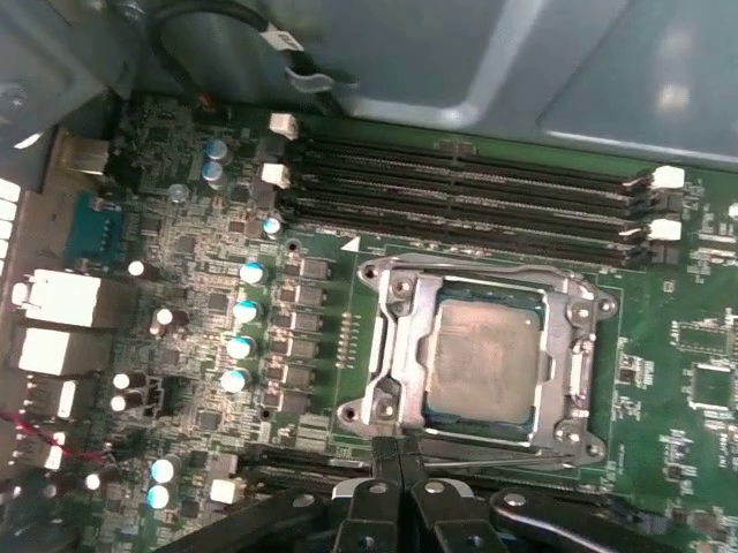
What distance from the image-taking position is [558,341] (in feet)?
0.57

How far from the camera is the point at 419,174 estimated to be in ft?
0.61

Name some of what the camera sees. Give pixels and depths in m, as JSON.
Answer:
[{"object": "chip", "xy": [484, 358], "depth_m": 0.170}, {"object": "frame plate", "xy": [574, 363], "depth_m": 0.173}, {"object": "cpu cover", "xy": [398, 346], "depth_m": 0.173}, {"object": "socket", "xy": [398, 303], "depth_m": 0.178}]

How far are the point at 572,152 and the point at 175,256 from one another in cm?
16.6

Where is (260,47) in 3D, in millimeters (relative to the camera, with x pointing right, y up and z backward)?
(-36, 79, -153)

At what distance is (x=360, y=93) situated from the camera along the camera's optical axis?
18.1 cm

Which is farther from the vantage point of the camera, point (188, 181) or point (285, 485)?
point (188, 181)

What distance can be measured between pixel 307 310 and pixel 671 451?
0.15 m

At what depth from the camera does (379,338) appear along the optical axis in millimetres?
175

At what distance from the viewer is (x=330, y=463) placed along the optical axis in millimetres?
172

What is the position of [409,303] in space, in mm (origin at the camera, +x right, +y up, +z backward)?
(17, -8, -177)

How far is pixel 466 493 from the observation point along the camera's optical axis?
0.12m

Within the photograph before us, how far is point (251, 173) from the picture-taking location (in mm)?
187

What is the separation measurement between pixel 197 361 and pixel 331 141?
0.335 feet

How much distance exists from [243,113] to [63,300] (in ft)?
0.33

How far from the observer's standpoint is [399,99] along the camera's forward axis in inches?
7.14
